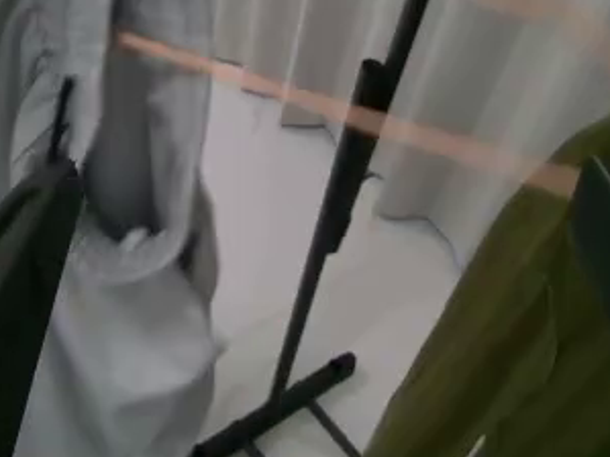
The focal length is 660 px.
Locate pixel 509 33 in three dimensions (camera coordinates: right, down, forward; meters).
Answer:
(0.397, -0.382, 1.273)

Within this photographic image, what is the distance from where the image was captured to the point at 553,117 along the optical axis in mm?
1222

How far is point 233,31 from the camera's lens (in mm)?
1853

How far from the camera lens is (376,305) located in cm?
144.8

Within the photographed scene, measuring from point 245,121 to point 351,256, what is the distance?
1.710 feet

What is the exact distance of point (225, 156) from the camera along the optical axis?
167.9cm

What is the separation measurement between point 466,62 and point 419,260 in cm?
47.4

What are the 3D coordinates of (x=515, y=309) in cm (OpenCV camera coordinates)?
(15.3, 5.8, 48.9)

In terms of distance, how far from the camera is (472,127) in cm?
143.8

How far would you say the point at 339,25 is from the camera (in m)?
1.59

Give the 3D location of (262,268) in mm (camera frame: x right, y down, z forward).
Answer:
(-96, 85, 1455)

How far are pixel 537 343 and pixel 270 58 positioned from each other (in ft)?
4.61

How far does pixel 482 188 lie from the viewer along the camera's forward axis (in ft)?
4.71

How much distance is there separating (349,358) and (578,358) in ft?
2.55

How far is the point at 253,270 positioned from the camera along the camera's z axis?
1446 millimetres

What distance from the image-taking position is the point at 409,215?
163.2 cm

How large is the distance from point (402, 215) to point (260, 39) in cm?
61.3
